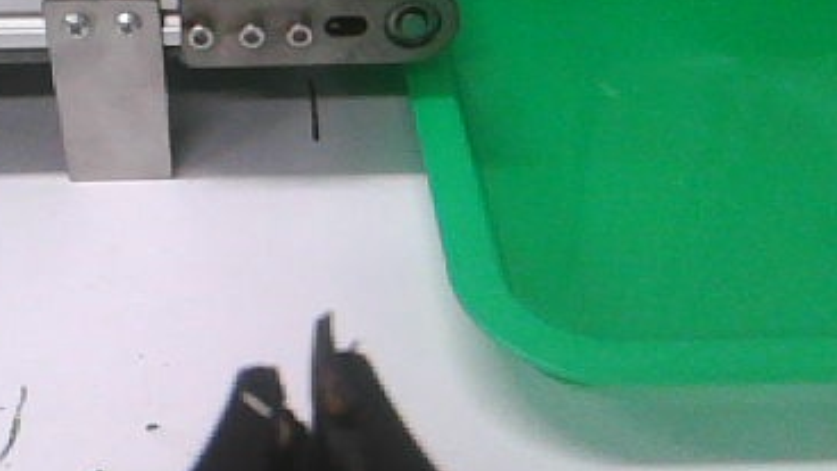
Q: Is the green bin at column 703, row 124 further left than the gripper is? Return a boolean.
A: False
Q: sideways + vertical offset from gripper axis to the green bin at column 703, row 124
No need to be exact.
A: Right by 14 cm; down by 6 cm
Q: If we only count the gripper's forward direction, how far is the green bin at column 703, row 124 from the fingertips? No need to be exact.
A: About 27 cm
